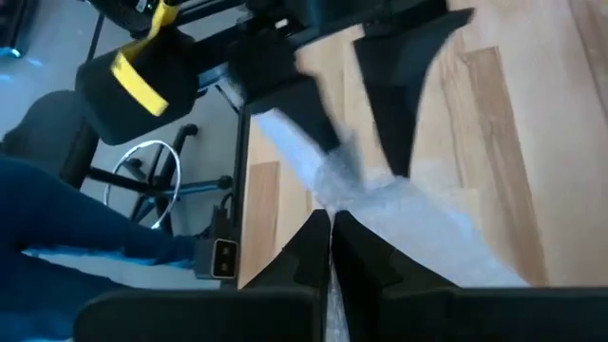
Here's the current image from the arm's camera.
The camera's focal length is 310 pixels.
What's the camera's distance to the point at (353, 324) in centimetres? Tell me briefly.
7.6 cm from the camera.
The point at (381, 123) to the point at (353, 324), how far in centimetres? Tell me briefly.
Around 10.5 cm.
What distance is the point at (85, 37) from the camera at in centimetres? Tell me briefly.
I'd say 219.3 cm.
Please tell me the depth of the point at (77, 112) as seen from the camera. Report lengths in centimetres. Tell me briefly.
90.0 cm or so.
Depth to the point at (258, 151), please. Report lengths in centimetres. Tell me briefly.
Approximately 42.3 cm.
